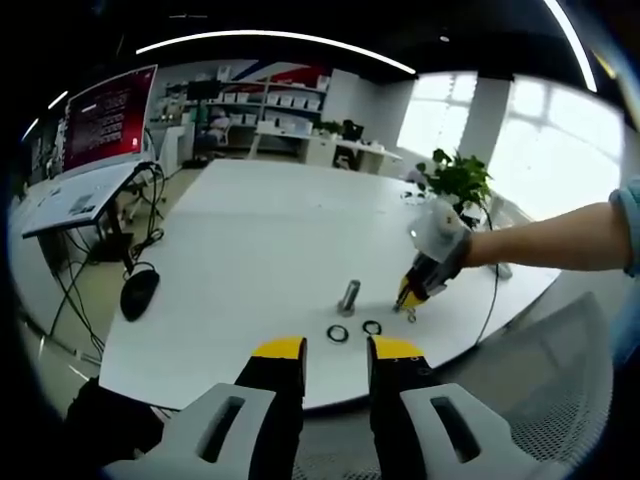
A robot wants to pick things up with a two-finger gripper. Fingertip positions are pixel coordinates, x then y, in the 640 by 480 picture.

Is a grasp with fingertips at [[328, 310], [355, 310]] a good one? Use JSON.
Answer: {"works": false, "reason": "misses"}

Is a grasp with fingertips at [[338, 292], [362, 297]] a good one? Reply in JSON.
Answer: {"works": true}

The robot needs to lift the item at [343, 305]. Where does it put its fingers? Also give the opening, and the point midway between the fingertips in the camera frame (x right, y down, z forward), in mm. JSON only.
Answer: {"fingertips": [[338, 295], [361, 296]], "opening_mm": 41, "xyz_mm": [30, 88, 347]}

